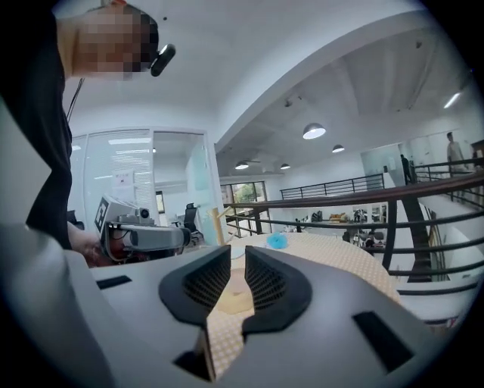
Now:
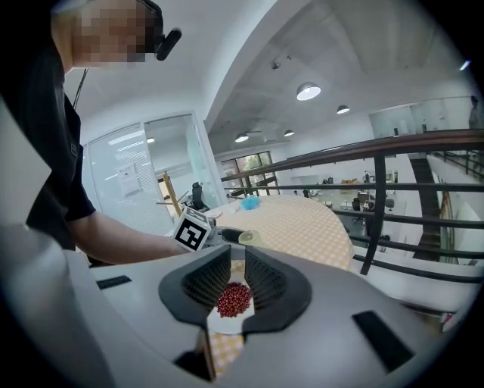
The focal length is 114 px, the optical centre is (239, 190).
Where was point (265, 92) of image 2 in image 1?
[270, 126]
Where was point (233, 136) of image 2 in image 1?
[233, 162]
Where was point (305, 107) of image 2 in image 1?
[304, 143]
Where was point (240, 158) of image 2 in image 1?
[236, 184]
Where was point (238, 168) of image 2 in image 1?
[232, 194]
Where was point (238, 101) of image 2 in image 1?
[244, 131]
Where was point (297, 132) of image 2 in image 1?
[292, 167]
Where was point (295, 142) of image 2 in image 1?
[289, 175]
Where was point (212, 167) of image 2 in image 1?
[216, 191]
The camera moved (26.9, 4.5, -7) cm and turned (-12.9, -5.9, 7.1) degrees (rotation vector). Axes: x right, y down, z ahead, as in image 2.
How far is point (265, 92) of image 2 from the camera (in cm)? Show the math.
Match in image 1: (270, 126)
Lens distortion: too large to triangulate
Depth by eye ≈ 309.0 cm
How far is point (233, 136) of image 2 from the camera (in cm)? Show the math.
Match in image 1: (233, 162)
Lens distortion: small
Without the rotation = (233, 162) rotated by (12.9, 5.9, -7.1) degrees = (239, 133)
Shift in x = 239 - 233 = 6 px, too small to triangulate
Depth by eye ≈ 501.9 cm
